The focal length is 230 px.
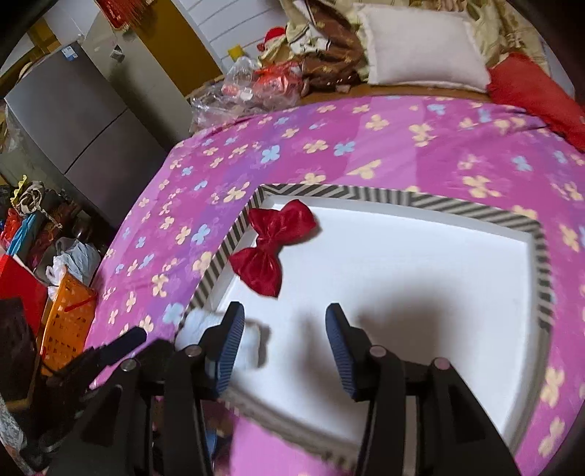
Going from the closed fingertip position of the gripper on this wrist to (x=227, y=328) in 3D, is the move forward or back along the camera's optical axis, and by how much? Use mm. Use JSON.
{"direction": "back", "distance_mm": 37}

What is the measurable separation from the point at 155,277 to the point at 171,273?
3.9cm

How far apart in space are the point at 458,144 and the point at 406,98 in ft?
0.651

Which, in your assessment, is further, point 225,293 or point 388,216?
point 225,293

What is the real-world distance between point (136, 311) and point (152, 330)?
7.5cm

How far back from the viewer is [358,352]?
0.258ft

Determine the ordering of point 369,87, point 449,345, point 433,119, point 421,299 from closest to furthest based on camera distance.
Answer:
1. point 449,345
2. point 421,299
3. point 433,119
4. point 369,87

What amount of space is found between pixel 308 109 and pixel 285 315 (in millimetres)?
476

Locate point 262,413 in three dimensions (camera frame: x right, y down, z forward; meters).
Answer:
(-0.017, 0.137, 0.152)

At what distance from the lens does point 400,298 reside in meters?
0.169

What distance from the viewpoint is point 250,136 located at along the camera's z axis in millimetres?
486

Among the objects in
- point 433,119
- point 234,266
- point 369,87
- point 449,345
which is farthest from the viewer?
point 369,87

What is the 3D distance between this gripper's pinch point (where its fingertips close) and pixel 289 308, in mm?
82

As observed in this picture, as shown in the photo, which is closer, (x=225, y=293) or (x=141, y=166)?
(x=225, y=293)

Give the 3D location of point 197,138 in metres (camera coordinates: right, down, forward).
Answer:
(-0.275, -0.368, 0.630)

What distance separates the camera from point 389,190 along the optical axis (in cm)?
18.7

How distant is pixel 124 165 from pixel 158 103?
554 millimetres

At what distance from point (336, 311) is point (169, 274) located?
29.8 cm

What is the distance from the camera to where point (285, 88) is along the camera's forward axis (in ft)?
1.861

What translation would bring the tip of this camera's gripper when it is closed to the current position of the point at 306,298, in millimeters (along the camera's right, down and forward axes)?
(22, 9, 78)

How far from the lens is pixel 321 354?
17.3 centimetres

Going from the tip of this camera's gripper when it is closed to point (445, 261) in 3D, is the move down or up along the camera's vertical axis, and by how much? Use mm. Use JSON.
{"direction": "up", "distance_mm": 27}

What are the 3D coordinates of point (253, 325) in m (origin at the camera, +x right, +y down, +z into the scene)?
(-0.026, 0.068, 0.195)

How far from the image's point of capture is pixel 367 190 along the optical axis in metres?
0.203

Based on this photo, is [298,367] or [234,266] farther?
[234,266]

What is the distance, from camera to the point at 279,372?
0.585 feet

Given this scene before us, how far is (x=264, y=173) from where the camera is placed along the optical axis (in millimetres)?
363
